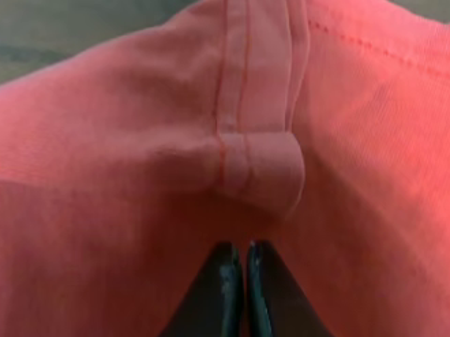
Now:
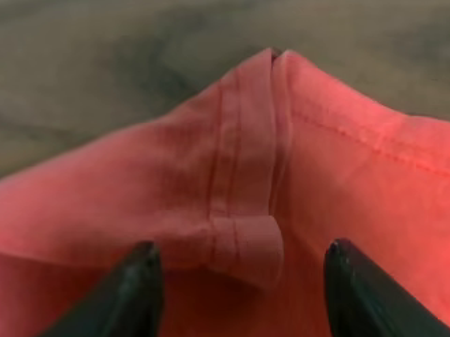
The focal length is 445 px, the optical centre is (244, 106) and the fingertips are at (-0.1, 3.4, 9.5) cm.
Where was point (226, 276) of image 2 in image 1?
[237, 201]
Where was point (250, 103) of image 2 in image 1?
[260, 7]
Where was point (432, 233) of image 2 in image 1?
out of view
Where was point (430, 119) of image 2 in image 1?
out of view
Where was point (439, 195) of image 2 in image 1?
out of view
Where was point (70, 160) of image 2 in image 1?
[53, 72]
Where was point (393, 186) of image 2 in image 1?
[427, 99]
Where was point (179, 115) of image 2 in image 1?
[178, 22]
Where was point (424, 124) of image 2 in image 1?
out of view
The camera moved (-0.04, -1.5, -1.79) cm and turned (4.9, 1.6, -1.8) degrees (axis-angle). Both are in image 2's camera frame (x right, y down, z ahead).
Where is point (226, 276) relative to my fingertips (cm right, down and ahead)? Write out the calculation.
Same point in image 1: (237, 201)
Lens distortion: small
Without the rotation = (237, 201) rotated by (-4.9, -1.6, 1.8) degrees = (221, 241)
Shift in y = 241 - 276 = -35 px
Pixels from centre = 241 - 106 = 135 px
Depth = (focal length * move down - pixels from centre * move ahead) / shift = (445 * (-1.5) - 135 * (-1.79)) / (-35) = (-667.5 - (-241.65)) / (-35) = -425.85 / (-35) = 12.2 cm
Right of the camera = (x - centre x) * depth / focal length = (226 - 244) * 12.2 / 445 = -0.5 cm
Down from the camera = (y - centre y) * depth / focal length = (276 - 106) * 12.2 / 445 = 4.7 cm
Offset = (right, down, depth) - fingertips = (-0.5, 4.7, 12.2) - (-0.1, 3.4, 9.5) = (-0.4, 1.3, 2.7) cm
Between the fingers? no
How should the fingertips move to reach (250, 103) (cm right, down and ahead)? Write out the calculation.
Same point in image 1: (260, 7)
Lens distortion: small
Without the rotation = (260, 7) rotated by (-4.9, -1.6, 1.8) degrees = (250, 47)
Shift in y = 47 - 103 = -56 px
Pixels from centre = 47 - 106 = -59 px
Depth = (focal length * move down - pixels from centre * move ahead) / shift = (445 * (-1.5) - (-59) * (-1.79)) / (-56) = (-667.5 - 105.61) / (-56) = -773.11 / (-56) = 13.8 cm
Right of the camera = (x - centre x) * depth / focal length = (250 - 244) * 13.8 / 445 = 0.2 cm
Down from the camera = (y - centre y) * depth / focal length = (103 - 106) * 13.8 / 445 = -0.1 cm
Offset = (right, down, depth) - fingertips = (0.2, -0.1, 13.8) - (-0.1, 3.4, 9.5) = (0.3, -3.5, 4.3) cm
Between the fingers? no
